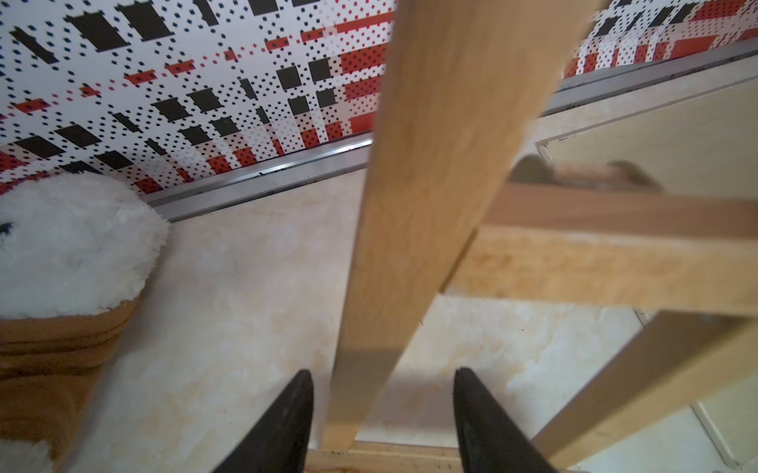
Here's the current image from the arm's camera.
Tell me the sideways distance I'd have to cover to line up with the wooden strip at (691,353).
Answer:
Right 8.0cm.
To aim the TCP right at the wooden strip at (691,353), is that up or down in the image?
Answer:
Up.
